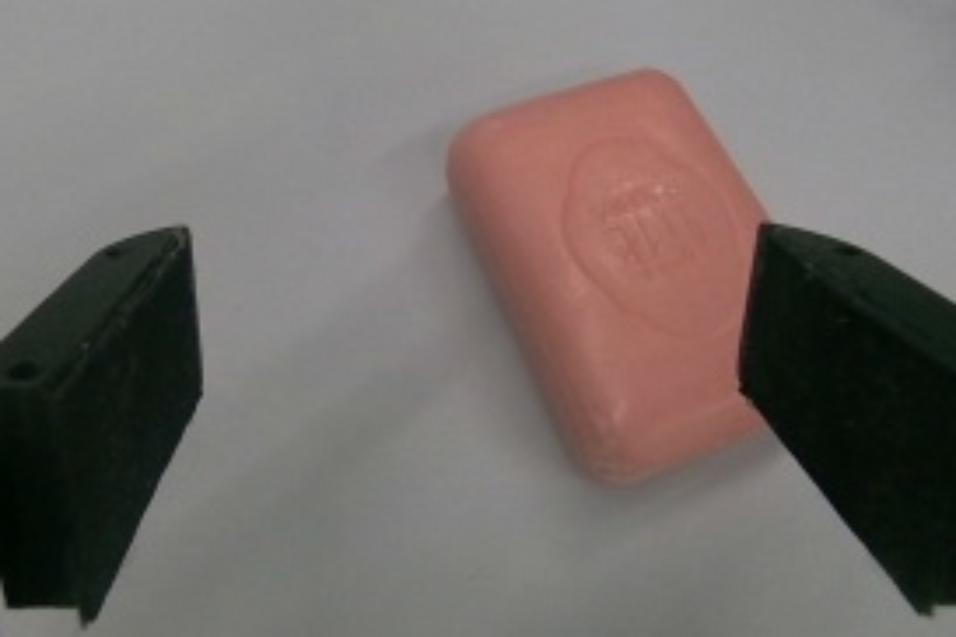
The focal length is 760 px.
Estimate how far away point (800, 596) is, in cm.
14.2
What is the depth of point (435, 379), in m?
0.159
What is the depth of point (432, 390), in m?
0.158
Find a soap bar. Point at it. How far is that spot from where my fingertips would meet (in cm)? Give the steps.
Where the fingertips would meet: at (457, 278), depth: about 11.4 cm
Soap bar: at (621, 267), depth: about 14.2 cm
Forward = object depth - fingertip depth = 14.2 - 11.4 = 2.8 cm
Right of the fingertips: about 3.3 cm
Down from the fingertips: about 0.0 cm
Total distance = sqrt(forward^2 + right^2 + down^2) = sqrt(2.8^2 + 3.3^2 + 0.0^2) = 4.3 cm
